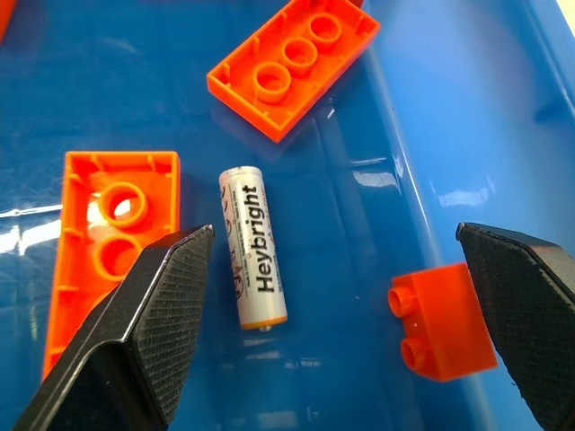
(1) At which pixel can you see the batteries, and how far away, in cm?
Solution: 252,247, 10.6 cm
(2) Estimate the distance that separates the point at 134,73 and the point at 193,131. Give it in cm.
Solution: 3.2
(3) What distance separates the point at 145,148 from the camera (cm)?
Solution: 11.9
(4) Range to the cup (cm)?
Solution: no cup visible
